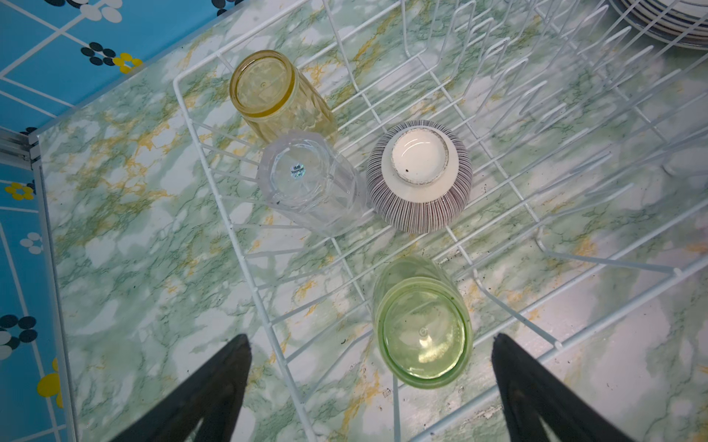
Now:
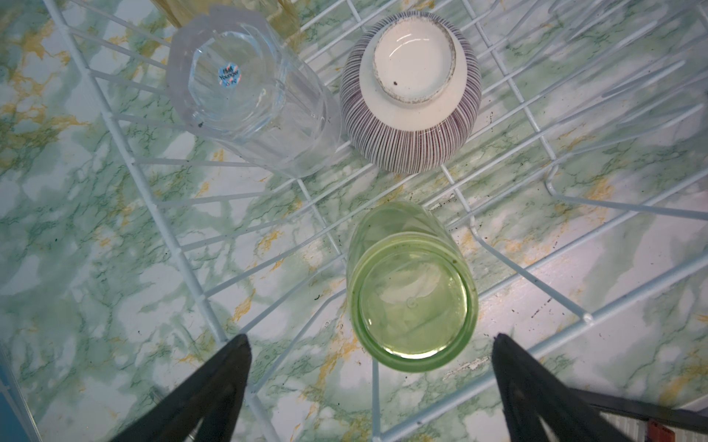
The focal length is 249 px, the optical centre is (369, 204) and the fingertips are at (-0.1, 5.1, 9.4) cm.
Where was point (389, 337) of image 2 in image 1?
[406, 360]
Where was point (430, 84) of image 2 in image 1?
[432, 171]
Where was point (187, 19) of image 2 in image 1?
[274, 138]
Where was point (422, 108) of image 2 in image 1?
[427, 187]
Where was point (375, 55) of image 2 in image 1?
[392, 153]
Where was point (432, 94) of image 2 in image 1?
[433, 178]
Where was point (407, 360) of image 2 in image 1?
[421, 379]
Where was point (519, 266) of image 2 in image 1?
[520, 314]
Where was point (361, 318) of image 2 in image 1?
[385, 343]
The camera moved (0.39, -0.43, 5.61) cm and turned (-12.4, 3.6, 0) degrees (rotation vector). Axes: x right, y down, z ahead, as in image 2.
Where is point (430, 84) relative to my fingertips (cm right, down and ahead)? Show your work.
Match in image 1: (432, 171)
Lens distortion: small, but non-square pixels can throw off triangulation
Depth ≈ 15.0 cm
Right of the camera ≈ 3.7 cm
Down from the camera ≈ -6.8 cm
Offset = (right, down, depth) - fingertips = (3.7, -6.8, 15.0) - (-0.1, 5.1, 9.4) = (3.8, -11.9, 5.6) cm
Between the fingers? no
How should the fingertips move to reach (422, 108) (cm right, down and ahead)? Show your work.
Match in image 1: (427, 187)
Lens distortion: small, but non-square pixels can throw off triangulation
Depth ≈ 15.7 cm
Right of the camera ≈ 3.3 cm
Down from the camera ≈ -5.7 cm
Offset = (right, down, depth) - fingertips = (3.3, -5.7, 15.7) - (-0.1, 5.1, 9.4) = (3.4, -10.8, 6.3) cm
Between the fingers? no
